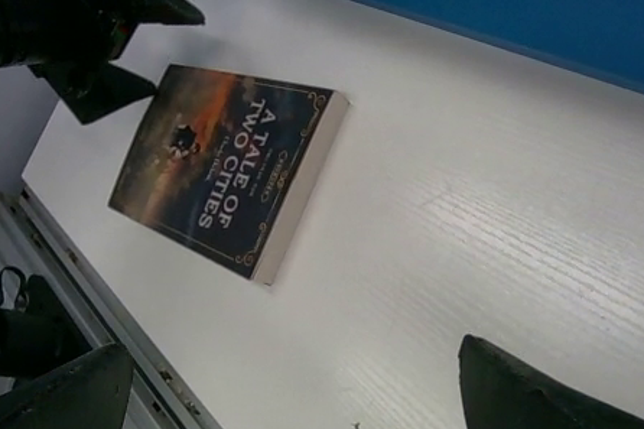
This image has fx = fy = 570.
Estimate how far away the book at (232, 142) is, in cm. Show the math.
Real span ≈ 14.0 cm
Edge pixels: (188, 246), (260, 78)
Apparent span = sqrt((260 - 188)^2 + (246 - 78)^2) = 183 px
Distance = focal length * real span / apparent span = 570 * 14.0 / 183 = 43.6 cm
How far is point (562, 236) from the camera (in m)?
0.30
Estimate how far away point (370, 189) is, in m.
0.38
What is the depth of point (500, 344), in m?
0.30
